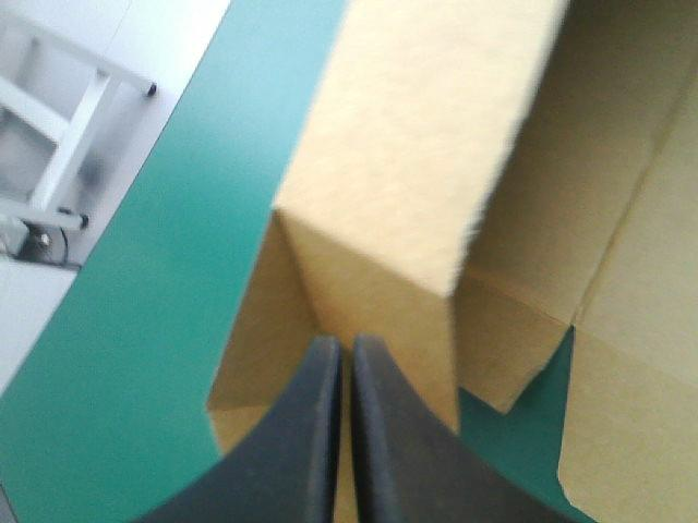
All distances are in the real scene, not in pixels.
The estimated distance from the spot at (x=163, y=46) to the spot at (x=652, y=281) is 1683 mm.
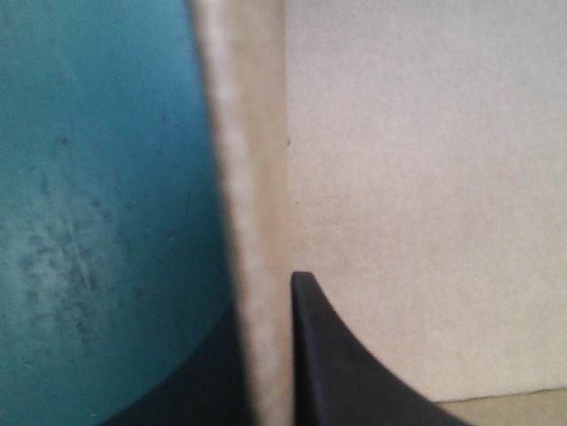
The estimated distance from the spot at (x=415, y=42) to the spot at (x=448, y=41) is 12 mm.
